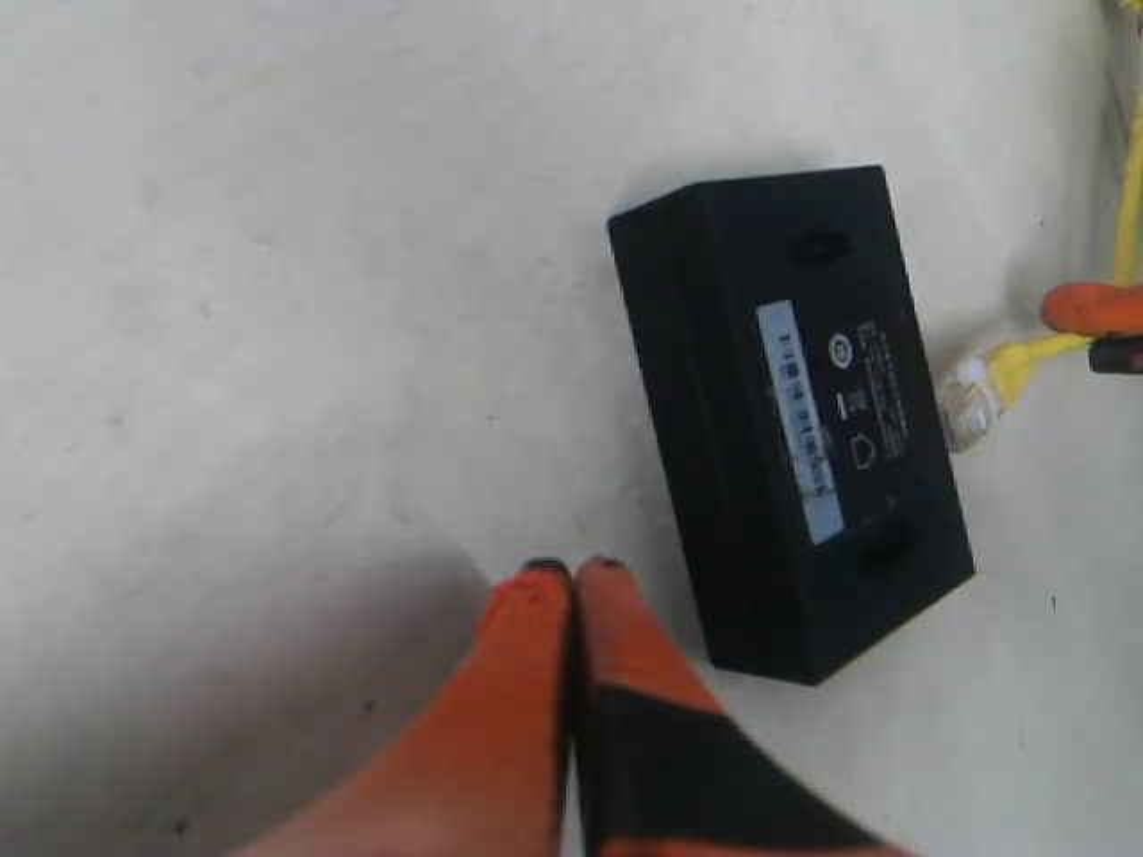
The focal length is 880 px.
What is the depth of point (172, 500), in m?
0.105
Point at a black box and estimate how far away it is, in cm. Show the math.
Location: (788, 382)
Endpoints: (741, 181), (853, 658)
Span in the image = √((853 - 741)² + (658 - 181)²) = 490 px
Physical span ≈ 7.9 cm
Depth = focal length × physical span / span in the image = 880 × 7.9 / 490 = 14.2 cm
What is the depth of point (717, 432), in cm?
14.1
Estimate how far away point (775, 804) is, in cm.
6.6
